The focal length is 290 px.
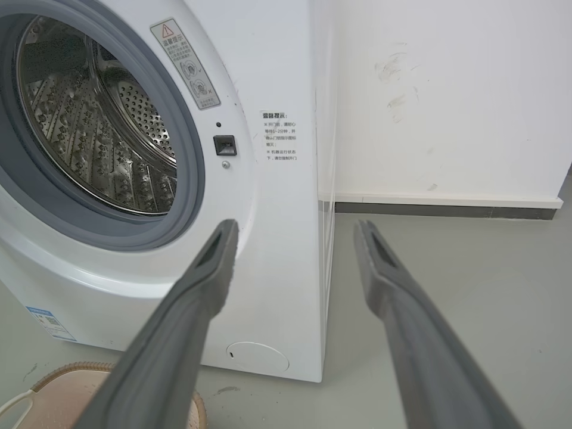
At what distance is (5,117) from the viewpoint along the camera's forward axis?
0.408 m

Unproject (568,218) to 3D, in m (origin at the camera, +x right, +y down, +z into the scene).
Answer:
(0.877, 0.014, 0.872)

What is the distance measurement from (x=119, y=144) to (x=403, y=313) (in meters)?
0.823

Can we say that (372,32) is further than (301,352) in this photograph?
Yes

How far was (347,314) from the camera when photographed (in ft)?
2.251

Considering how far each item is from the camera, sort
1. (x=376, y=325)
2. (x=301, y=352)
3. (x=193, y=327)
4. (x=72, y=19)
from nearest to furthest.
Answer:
(x=193, y=327)
(x=72, y=19)
(x=301, y=352)
(x=376, y=325)

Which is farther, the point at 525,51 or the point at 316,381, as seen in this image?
the point at 525,51

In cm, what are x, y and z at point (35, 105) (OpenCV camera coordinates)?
(-41.4, -18.0, 47.5)

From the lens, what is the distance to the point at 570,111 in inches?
27.90

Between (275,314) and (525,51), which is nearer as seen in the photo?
(275,314)

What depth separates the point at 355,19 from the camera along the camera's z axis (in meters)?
0.704

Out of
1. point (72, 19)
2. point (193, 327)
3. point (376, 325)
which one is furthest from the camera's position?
point (376, 325)

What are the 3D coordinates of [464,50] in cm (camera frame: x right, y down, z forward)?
(43.3, -39.8, 69.2)

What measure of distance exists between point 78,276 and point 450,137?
0.926 m

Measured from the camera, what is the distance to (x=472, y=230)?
0.880 m

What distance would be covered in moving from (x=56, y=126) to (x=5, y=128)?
0.636ft

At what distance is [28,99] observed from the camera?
44.8 centimetres

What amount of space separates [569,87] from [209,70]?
0.889 metres

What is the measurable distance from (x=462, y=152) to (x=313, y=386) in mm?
728

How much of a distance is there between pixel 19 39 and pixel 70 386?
1.717 feet

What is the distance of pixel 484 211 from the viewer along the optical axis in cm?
90.7

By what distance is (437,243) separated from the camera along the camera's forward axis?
85.3 centimetres

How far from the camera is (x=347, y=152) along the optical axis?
2.957 ft
